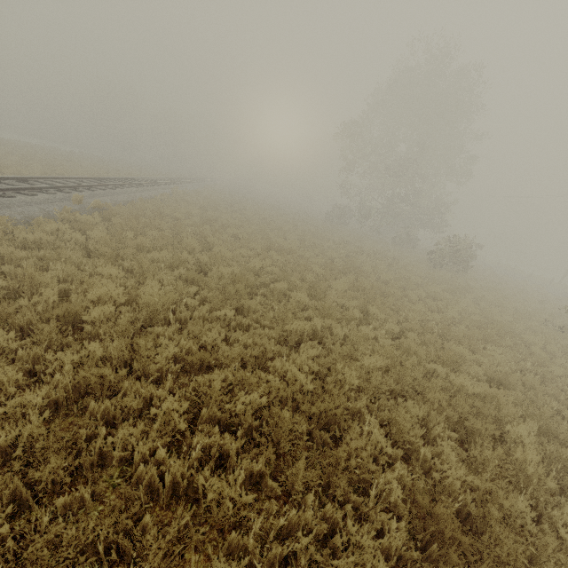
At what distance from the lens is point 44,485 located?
2809 millimetres

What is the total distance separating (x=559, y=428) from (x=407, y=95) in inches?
1299

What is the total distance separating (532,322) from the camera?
1312 centimetres

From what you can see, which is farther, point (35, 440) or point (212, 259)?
point (212, 259)

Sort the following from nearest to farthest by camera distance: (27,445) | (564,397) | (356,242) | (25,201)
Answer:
(27,445) → (564,397) → (25,201) → (356,242)

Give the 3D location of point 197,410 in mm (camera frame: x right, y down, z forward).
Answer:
(-1281, 1872, 4203)

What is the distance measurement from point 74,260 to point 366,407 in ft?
26.2

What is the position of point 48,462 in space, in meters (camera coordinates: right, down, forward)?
(-2.45, 1.86, 2.96)

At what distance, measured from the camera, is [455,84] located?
2644cm

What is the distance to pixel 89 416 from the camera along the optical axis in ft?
12.1

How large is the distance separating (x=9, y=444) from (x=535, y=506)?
22.5ft

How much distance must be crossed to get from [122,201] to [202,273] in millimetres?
9719

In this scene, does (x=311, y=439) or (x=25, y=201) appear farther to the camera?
(x=25, y=201)

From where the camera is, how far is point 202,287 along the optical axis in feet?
26.2

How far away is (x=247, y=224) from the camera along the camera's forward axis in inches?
727

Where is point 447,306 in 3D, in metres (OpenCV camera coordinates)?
(6.71, 0.93, 11.64)

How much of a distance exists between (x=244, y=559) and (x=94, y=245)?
867cm

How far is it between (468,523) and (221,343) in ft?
15.2

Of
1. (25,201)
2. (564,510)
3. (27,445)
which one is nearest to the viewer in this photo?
(27,445)

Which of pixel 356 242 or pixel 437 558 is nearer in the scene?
pixel 437 558

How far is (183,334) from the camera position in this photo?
5.66m

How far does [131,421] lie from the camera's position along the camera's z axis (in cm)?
348

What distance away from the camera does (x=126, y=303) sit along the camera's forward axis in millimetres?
6355
